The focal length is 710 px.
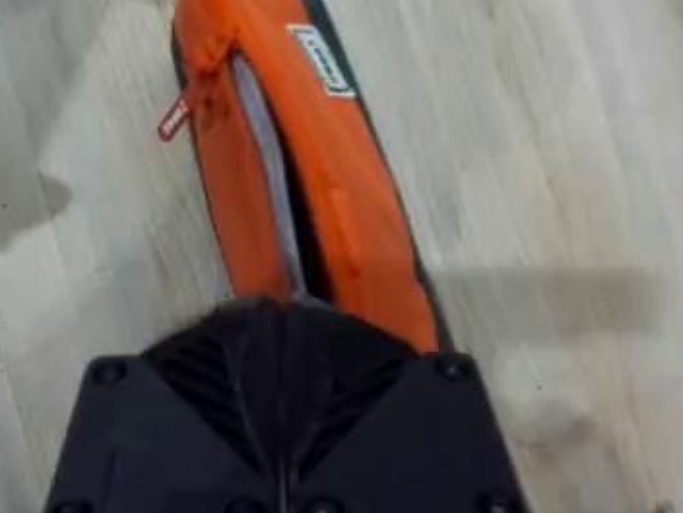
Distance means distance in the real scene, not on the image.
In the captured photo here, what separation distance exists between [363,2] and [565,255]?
0.154 meters

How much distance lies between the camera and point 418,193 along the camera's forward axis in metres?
0.346

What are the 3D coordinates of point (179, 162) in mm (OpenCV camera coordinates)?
(-81, -47, 349)

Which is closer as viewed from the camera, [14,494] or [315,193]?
[315,193]

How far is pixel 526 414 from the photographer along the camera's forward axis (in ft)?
1.129

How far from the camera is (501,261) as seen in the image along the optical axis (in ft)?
1.132

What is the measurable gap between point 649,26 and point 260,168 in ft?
0.683

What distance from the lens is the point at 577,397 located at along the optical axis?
1.128 feet

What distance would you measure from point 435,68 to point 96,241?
0.188 meters

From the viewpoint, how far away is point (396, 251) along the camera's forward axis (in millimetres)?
270

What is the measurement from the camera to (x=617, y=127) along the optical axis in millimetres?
345

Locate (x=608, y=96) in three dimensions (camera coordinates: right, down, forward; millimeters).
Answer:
(124, -75, 345)

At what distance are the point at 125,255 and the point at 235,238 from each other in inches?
3.37

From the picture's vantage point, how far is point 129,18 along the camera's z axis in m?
0.350

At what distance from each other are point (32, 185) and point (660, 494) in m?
0.338

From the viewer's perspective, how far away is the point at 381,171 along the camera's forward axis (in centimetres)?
28.8

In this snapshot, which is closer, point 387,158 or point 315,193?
point 315,193

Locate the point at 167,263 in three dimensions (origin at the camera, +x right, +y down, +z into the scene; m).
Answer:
(-0.087, 0.003, 0.349)

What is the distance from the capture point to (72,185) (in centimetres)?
35.0

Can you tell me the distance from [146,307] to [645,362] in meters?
0.239
